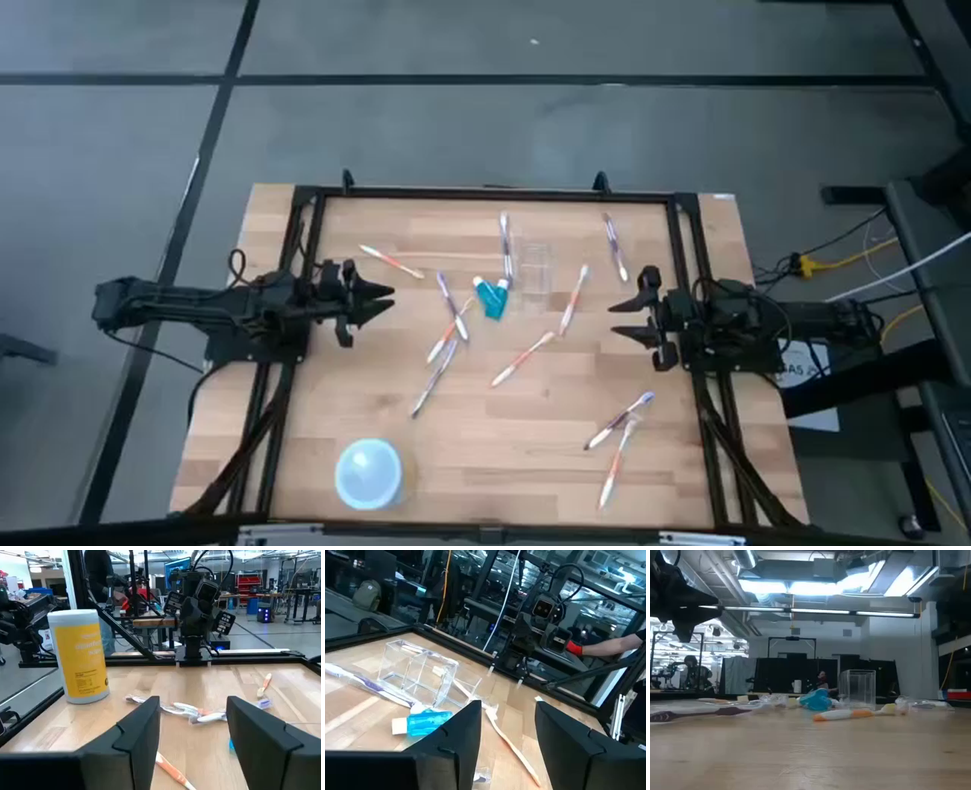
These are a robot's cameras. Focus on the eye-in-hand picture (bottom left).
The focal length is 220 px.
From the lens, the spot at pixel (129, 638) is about 29.6 in away.
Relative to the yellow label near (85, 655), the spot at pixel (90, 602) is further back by 9.2 in.
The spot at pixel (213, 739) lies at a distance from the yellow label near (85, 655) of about 12.8 in.
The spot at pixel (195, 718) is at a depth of 17.4 in.
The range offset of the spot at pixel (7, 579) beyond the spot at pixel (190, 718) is 153.8 in.
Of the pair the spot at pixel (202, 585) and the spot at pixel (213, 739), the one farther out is the spot at pixel (202, 585).
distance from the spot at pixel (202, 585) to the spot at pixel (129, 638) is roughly 11.9 in
